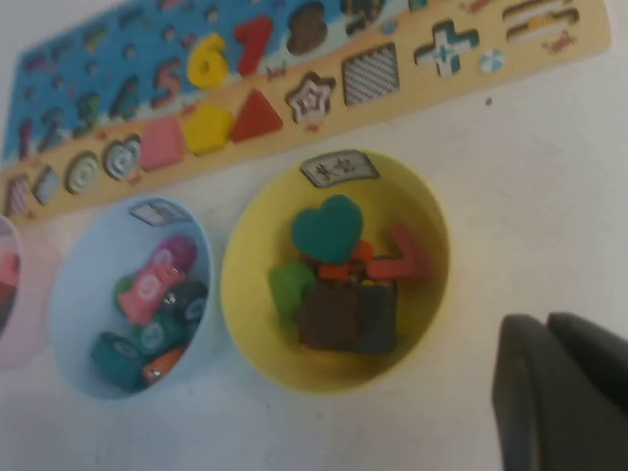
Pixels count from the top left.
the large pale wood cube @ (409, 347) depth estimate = not in the image
proximity winner the spot at (291, 431) vs the spot at (207, 152) = the spot at (291, 431)
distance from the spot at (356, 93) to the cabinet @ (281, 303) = not found
estimated 3D distance, the spot at (349, 85) to the spot at (449, 334) = 6.9in
